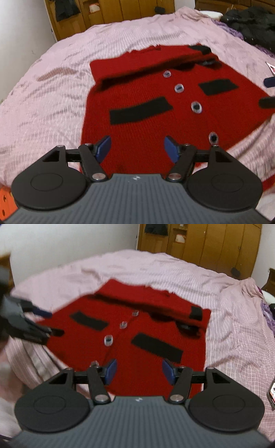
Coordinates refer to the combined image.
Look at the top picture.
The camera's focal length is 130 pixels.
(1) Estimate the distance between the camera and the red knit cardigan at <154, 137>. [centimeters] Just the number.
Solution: 20.9
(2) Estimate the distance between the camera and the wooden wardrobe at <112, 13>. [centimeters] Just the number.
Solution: 214.2
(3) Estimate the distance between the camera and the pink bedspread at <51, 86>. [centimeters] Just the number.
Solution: 42.3
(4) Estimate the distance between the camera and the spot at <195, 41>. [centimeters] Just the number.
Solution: 53.2
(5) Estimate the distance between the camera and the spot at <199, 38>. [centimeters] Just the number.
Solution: 55.2
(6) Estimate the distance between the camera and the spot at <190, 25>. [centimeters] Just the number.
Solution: 75.6
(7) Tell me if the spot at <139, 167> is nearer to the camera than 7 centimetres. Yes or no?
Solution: no
